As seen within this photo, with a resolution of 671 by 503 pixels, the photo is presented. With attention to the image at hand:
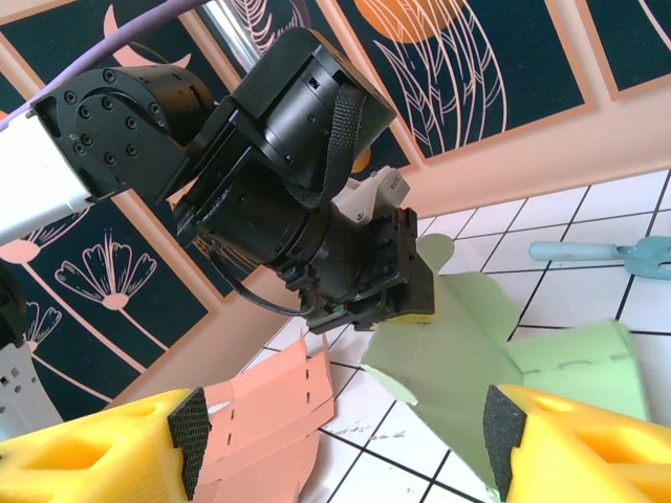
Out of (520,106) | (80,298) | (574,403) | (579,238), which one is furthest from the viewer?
(80,298)

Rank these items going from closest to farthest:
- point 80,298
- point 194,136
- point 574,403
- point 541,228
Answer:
point 574,403, point 194,136, point 541,228, point 80,298

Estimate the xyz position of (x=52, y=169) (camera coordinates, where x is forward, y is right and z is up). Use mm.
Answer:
(218, -150, 46)

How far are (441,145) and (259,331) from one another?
53.6cm

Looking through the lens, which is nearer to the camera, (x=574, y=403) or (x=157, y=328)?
(x=574, y=403)

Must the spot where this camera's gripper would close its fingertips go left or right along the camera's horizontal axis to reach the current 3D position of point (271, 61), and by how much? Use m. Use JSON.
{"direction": "left", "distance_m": 0.033}

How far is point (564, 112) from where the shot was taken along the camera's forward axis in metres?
0.619

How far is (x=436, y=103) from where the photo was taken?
745mm

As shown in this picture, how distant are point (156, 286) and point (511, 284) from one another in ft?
2.060

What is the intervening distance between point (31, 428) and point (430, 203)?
77.5 cm

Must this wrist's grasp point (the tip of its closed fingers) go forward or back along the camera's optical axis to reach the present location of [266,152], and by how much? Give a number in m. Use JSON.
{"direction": "forward", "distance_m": 0.114}

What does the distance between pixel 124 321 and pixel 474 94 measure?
735mm

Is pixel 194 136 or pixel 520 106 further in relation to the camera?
pixel 520 106

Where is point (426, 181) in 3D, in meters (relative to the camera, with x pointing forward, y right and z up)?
(0.878, 0.193, 0.157)

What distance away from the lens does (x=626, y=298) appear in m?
0.417

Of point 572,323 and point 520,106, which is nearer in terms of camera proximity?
point 572,323

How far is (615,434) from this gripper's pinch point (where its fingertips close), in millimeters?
51

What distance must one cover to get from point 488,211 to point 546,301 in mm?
304

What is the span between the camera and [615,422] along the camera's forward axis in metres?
0.070

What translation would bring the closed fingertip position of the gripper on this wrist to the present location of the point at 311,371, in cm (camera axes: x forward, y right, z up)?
(53.0, -3.7, -14.0)

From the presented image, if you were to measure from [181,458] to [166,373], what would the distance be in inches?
30.88

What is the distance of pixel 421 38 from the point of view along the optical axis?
68.3cm

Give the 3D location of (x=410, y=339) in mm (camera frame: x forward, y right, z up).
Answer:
(298, 54, -60)

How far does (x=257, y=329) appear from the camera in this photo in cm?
89.4

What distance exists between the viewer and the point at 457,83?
2.284 ft

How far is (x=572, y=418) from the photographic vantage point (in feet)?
0.236

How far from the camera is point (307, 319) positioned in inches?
11.90
